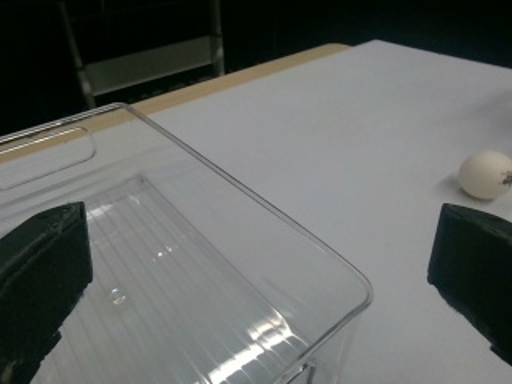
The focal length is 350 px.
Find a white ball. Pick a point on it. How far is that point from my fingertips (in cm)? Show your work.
Where the fingertips would meet: pixel (258, 215), depth ~ 11.4 cm
White ball: pixel (488, 172), depth ~ 27.7 cm
Forward = object depth - fingertip depth = 27.7 - 11.4 = 16.3 cm
Right of the fingertips ~ 19.9 cm
Down from the fingertips ~ -2.4 cm
Distance = sqrt(forward**2 + right**2 + down**2) = sqrt(16.3**2 + 19.9**2 + (-2.4)**2) = 25.8 cm
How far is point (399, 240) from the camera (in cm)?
27.3
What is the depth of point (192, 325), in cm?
22.2
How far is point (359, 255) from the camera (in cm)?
26.3
